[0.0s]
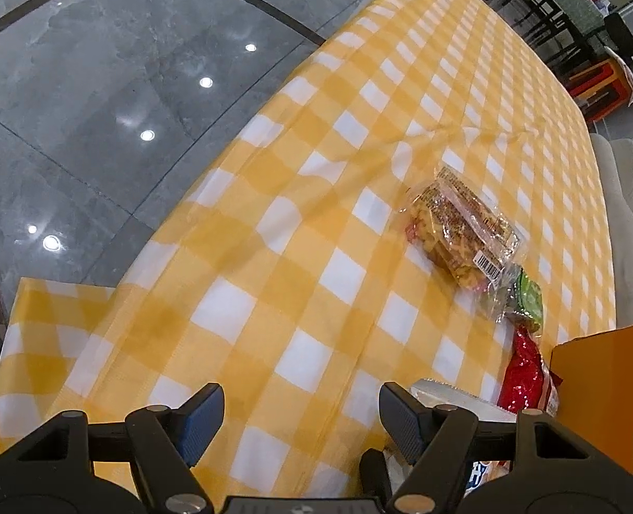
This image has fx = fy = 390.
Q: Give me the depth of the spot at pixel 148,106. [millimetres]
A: 676 mm.
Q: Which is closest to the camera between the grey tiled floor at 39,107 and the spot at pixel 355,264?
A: The spot at pixel 355,264.
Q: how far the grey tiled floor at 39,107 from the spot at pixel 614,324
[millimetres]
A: 1067 mm.
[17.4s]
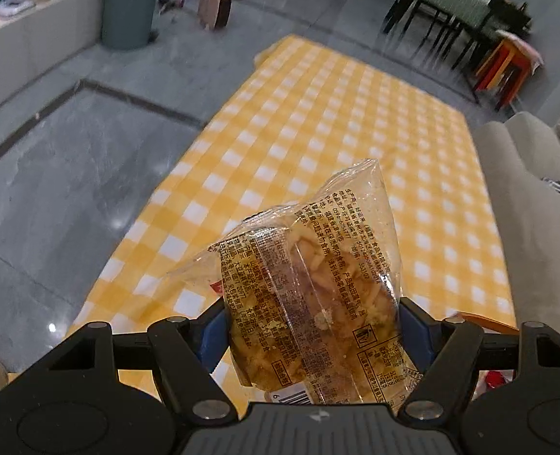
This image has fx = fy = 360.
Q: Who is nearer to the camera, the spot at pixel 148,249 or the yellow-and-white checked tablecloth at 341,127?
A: The spot at pixel 148,249.
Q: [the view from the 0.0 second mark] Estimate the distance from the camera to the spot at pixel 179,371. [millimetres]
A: 174 mm.
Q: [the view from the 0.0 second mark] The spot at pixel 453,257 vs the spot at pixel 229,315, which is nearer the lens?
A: The spot at pixel 229,315.
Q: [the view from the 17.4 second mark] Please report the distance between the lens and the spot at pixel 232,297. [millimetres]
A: 131 mm.
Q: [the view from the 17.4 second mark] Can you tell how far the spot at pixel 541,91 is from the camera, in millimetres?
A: 2023 mm.
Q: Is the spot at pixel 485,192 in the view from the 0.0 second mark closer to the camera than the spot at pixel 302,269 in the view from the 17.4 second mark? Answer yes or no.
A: No.
